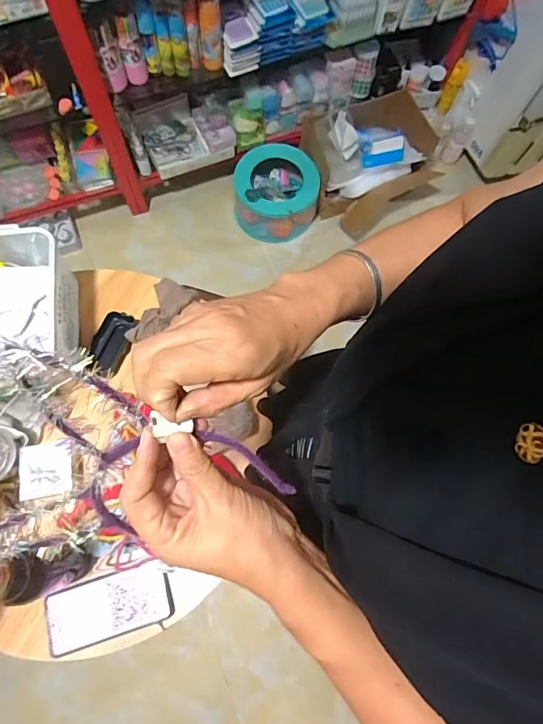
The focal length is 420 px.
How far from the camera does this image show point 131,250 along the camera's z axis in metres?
1.492

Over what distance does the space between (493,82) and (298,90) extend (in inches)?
26.12

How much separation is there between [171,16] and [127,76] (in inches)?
7.38

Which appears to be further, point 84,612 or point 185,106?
point 185,106

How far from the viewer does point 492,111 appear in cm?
148.0

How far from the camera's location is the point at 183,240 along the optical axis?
152.5 cm

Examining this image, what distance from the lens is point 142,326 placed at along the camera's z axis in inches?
25.69

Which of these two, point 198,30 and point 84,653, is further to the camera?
point 198,30

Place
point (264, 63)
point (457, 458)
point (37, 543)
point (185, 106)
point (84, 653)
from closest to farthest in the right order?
point (457, 458), point (37, 543), point (84, 653), point (264, 63), point (185, 106)

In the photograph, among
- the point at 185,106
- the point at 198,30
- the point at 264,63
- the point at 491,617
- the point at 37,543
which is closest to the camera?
the point at 491,617

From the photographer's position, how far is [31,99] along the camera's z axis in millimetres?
1042

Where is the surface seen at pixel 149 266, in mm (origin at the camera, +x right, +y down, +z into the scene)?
(-448, -348, 1509)

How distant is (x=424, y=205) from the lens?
5.289 feet

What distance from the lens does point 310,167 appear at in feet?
4.915

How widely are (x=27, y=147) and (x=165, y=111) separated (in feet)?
1.481

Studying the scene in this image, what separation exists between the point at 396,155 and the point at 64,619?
1.511 m

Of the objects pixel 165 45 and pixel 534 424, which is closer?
pixel 534 424

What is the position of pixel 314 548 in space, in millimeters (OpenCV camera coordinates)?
(29, 129, 297)

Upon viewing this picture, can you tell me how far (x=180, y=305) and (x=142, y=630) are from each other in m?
0.461

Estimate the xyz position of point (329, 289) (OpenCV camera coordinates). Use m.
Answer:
(0.040, -0.052, 0.304)

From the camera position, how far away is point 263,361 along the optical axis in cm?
25.4

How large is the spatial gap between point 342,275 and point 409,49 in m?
1.604

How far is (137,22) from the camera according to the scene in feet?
3.245
